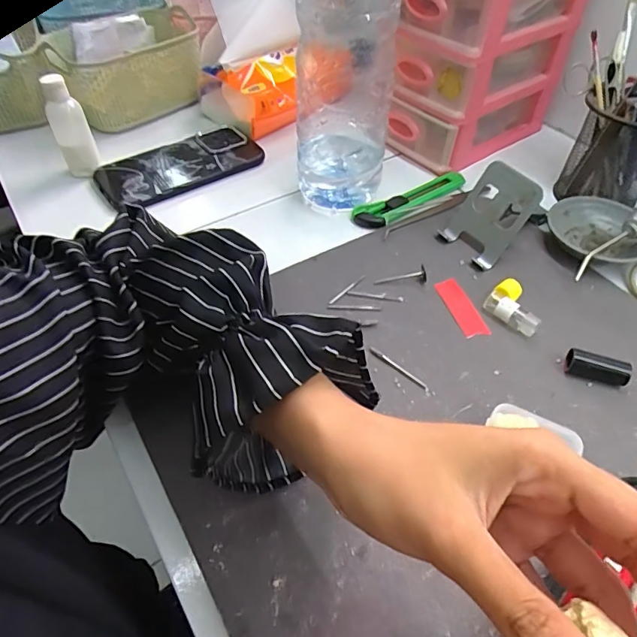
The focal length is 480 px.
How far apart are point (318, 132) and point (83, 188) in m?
0.247

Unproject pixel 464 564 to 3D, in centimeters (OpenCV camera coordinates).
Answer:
(4.6, 7.7, 15.2)

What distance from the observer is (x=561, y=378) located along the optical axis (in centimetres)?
35.3

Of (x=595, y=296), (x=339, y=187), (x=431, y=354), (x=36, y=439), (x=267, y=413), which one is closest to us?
(x=267, y=413)

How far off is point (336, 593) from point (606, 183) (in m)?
0.443

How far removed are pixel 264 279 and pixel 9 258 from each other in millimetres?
150

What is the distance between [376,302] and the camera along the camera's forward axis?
0.395 meters

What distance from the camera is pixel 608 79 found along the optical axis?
43.7 cm

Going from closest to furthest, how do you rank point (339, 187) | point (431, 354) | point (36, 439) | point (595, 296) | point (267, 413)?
1. point (267, 413)
2. point (36, 439)
3. point (431, 354)
4. point (595, 296)
5. point (339, 187)

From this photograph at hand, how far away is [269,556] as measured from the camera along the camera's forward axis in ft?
0.895

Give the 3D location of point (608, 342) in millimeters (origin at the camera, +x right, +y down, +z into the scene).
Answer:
(223, 19, 372)

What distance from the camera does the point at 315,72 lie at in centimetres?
42.3

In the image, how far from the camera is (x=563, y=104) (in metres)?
0.565

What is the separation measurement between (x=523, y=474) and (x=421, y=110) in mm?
411

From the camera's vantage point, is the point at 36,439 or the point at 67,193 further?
the point at 67,193

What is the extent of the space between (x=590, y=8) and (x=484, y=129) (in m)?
0.141

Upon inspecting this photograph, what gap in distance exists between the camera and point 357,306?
0.393 meters

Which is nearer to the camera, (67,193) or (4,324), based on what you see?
(4,324)

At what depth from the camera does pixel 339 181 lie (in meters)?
0.472

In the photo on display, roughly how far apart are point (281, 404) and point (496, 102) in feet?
1.378

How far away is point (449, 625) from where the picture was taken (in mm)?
246

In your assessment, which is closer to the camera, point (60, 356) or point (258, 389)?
point (258, 389)

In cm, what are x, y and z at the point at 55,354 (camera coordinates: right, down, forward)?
(-13.8, 1.9, 25.3)
